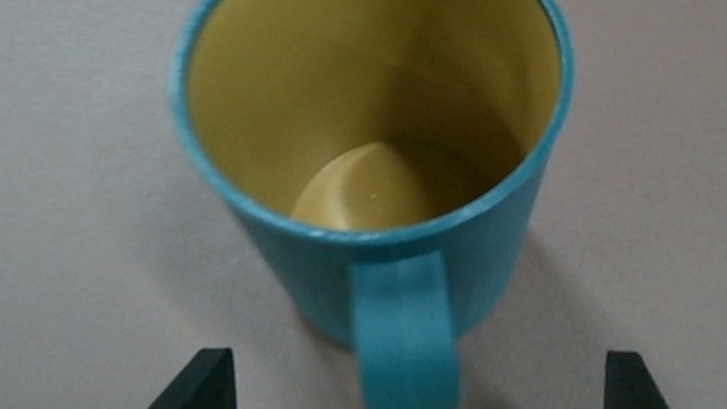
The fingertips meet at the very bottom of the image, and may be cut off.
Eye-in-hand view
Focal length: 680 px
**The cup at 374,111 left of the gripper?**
Yes

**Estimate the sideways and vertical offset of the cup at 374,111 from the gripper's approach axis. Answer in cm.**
Left: 1.8 centimetres, up: 6.5 centimetres

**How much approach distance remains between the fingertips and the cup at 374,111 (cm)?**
About 6.4 centimetres

